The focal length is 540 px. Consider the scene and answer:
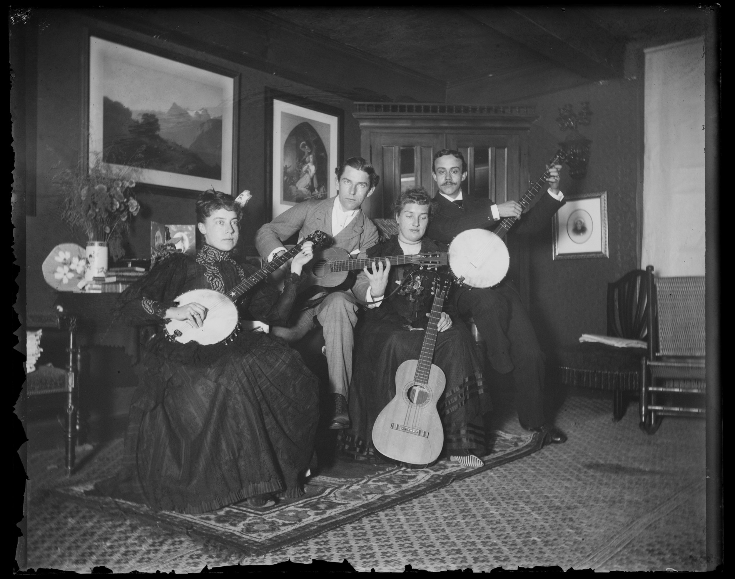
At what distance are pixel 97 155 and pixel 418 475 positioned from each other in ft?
6.13

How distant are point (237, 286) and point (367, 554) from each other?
107 cm

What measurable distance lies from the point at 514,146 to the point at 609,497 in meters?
1.55

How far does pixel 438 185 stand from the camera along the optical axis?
2707 mm

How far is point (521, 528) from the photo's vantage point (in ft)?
5.90

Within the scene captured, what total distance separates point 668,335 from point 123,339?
2645 mm

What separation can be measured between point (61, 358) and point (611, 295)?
7.94 feet

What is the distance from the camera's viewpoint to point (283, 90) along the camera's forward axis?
99.0 inches

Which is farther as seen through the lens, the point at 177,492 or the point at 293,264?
the point at 293,264

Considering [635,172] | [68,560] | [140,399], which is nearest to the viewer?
[68,560]

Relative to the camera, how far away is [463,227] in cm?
256

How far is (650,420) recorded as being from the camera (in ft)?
9.32

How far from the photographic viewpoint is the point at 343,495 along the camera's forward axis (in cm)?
205

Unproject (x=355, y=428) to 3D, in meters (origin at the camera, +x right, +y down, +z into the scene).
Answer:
(-0.05, 0.64, 2.50)

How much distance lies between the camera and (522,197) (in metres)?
2.46

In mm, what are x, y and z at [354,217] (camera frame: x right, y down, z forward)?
(-62, -343, 2568)

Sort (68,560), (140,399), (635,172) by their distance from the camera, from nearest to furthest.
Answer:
1. (68,560)
2. (140,399)
3. (635,172)

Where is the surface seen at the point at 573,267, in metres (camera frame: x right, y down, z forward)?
(0.98, -0.10, 2.59)

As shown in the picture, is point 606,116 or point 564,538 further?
point 606,116

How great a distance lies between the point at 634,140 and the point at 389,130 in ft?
3.76

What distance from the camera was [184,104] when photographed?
2.30 m

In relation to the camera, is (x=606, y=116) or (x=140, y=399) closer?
(x=140, y=399)

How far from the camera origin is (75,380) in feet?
6.93
